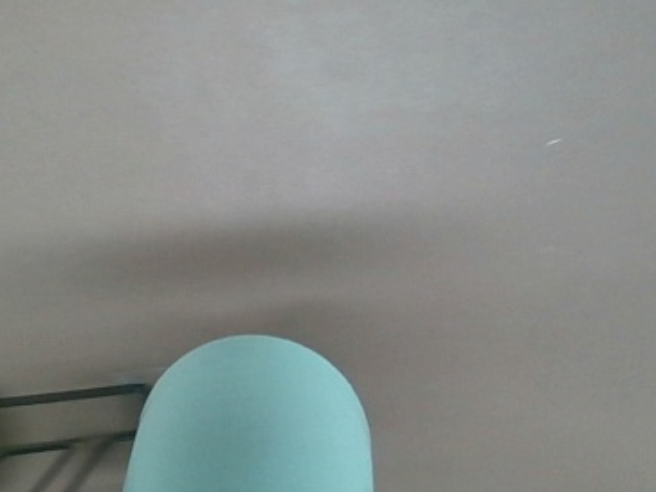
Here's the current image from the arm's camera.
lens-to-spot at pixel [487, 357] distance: 40.1 cm
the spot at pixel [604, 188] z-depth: 39.2 cm
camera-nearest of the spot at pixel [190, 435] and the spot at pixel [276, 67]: the spot at pixel [190, 435]
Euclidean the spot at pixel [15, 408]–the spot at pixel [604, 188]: 35.4 cm
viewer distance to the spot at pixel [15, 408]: 38.6 cm
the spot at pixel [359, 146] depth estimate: 38.1 cm
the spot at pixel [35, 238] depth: 37.6 cm
